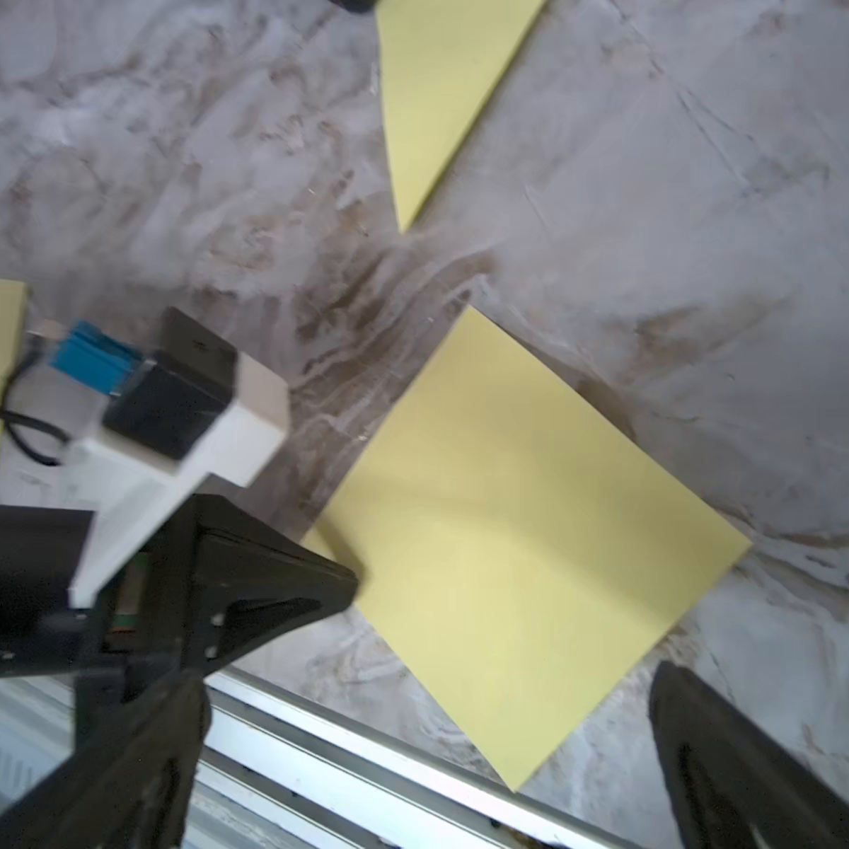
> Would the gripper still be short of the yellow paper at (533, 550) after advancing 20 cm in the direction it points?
no
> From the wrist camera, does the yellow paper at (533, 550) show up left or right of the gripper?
right
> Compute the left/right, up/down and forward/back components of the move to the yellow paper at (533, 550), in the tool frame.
4.3 cm right, 5.4 cm down and 10.3 cm forward
